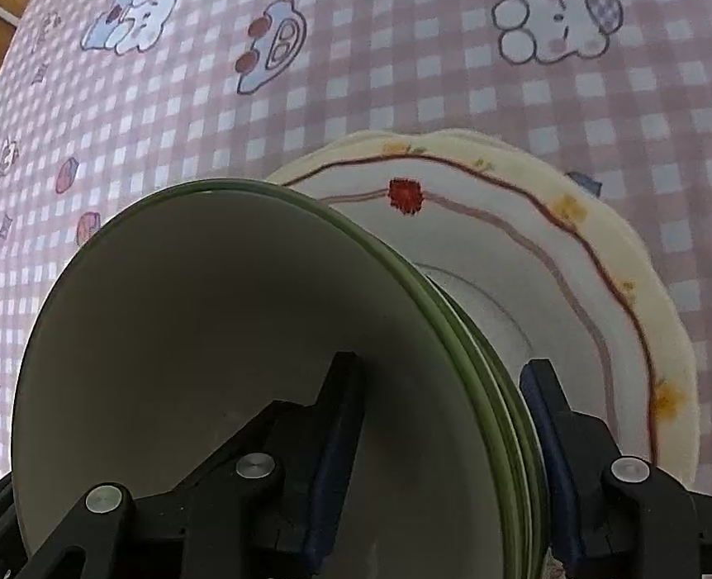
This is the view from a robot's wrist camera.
The picture puts the point at (268, 412) at a depth of 0.10 meters.
The plates at (619, 296) have a depth from the camera of 0.13 meters.
Along the camera's viewing axis, the point at (314, 481) is 0.08 meters out.
